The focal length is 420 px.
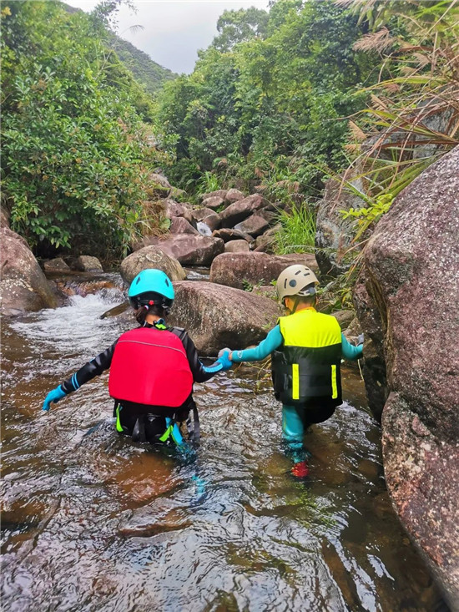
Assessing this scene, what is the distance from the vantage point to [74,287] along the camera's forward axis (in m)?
8.77

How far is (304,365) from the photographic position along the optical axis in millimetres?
2881

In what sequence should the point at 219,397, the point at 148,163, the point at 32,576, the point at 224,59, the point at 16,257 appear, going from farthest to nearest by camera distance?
the point at 224,59
the point at 148,163
the point at 16,257
the point at 219,397
the point at 32,576

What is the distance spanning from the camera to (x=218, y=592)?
6.32 ft

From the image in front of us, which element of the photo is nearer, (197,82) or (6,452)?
(6,452)

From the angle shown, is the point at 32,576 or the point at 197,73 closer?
the point at 32,576

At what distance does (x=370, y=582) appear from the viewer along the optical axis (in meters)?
1.96

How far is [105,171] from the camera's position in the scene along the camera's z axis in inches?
369

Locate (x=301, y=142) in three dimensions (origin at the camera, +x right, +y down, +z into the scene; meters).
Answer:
(2.85, -6.46, 16.50)

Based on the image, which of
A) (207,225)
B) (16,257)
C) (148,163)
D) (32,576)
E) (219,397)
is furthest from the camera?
(207,225)

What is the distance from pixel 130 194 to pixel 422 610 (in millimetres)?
9882

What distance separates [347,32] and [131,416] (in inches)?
521

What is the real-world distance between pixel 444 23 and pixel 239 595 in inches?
179

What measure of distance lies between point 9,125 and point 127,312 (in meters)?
4.86

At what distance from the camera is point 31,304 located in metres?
7.46

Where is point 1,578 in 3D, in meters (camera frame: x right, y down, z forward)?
(-1.09, 1.30, 1.99)

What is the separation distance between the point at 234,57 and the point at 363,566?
83.1 feet

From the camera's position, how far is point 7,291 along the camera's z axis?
24.0 ft

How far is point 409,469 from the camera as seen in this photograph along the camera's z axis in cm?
186

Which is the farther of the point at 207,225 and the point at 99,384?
the point at 207,225

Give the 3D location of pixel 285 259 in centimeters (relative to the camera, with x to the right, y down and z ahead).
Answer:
(113, -93, 835)

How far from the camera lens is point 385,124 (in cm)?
313

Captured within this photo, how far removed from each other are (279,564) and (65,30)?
1237 cm
